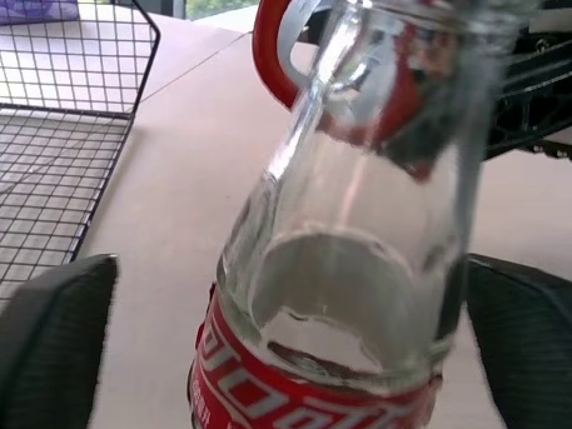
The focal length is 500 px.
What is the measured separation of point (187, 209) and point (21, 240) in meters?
0.091

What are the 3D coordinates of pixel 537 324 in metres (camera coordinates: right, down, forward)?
(0.037, 0.016, 0.076)

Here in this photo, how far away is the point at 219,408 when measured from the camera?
0.300 ft

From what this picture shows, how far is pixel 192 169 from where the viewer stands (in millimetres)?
328

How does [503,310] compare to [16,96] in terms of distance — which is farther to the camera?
[16,96]

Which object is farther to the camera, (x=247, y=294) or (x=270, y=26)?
(x=270, y=26)

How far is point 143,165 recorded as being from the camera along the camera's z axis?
32.6cm

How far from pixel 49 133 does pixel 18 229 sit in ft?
0.398

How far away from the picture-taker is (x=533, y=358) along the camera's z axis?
0.248ft

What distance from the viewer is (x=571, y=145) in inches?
6.15

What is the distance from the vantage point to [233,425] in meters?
0.090

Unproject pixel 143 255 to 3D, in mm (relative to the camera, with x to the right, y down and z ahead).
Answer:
(-73, 21, 250)

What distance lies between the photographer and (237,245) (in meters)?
0.086

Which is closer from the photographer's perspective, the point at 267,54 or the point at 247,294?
the point at 247,294

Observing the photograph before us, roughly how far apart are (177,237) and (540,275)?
0.689 ft

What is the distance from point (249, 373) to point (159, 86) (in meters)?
0.394

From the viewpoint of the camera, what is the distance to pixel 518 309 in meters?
0.080

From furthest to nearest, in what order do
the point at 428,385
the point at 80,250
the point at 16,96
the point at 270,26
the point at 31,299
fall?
1. the point at 16,96
2. the point at 80,250
3. the point at 270,26
4. the point at 428,385
5. the point at 31,299

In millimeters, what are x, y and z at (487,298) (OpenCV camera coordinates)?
(35, 15, 88)

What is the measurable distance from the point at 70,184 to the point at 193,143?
9.6 centimetres

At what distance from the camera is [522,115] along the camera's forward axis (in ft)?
0.457

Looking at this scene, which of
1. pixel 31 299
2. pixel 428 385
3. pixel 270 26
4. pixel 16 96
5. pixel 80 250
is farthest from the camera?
pixel 16 96
